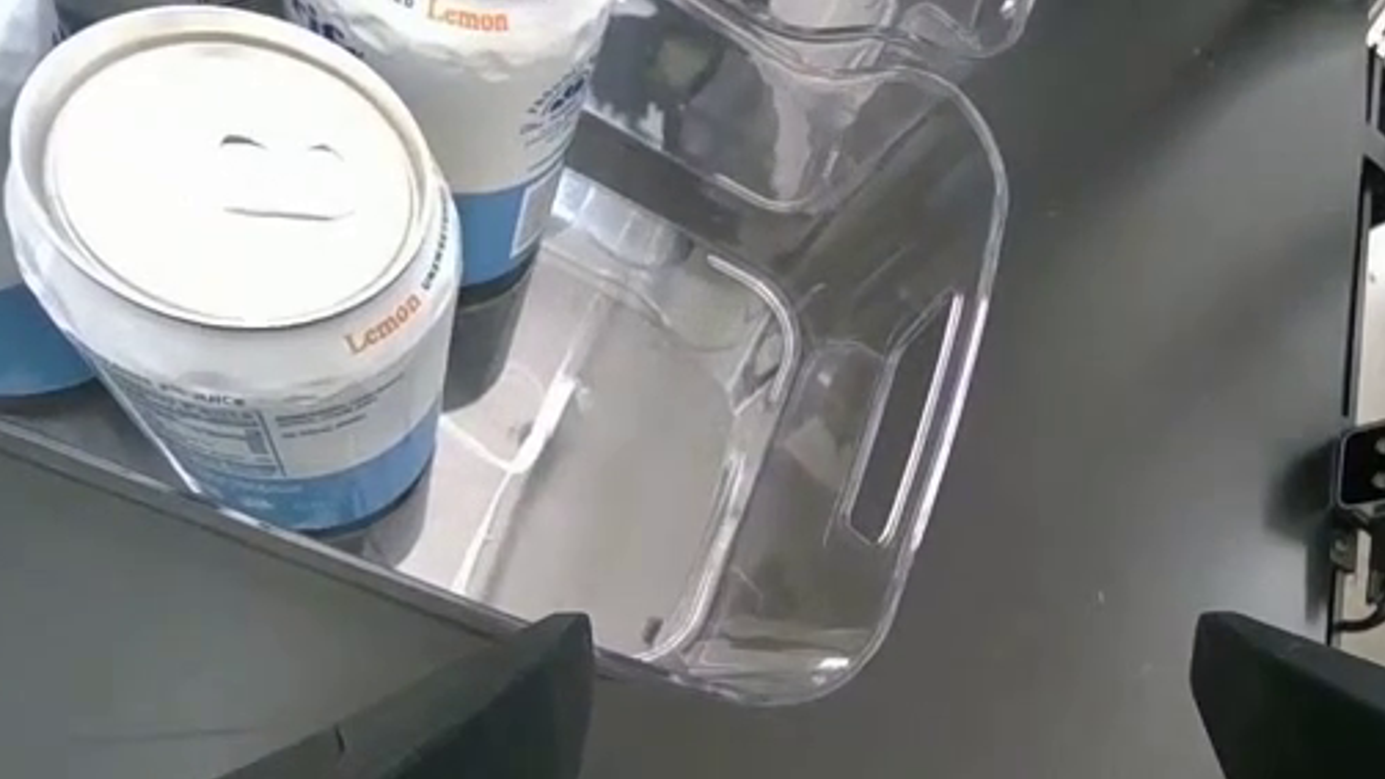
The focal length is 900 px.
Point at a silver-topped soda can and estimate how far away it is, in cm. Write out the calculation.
Pixel: (227, 199)
Endpoints: (103, 372), (414, 126)
Size in the image = √((414 - 103)² + (372 - 126)²) = 397 px
Physical size ≈ 6.3 cm
Depth = focal length · physical size / size in the image = 900 · 6.3 / 397 = 14.3 cm
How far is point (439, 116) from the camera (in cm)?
18.1
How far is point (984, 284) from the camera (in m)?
0.221
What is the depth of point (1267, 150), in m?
0.469
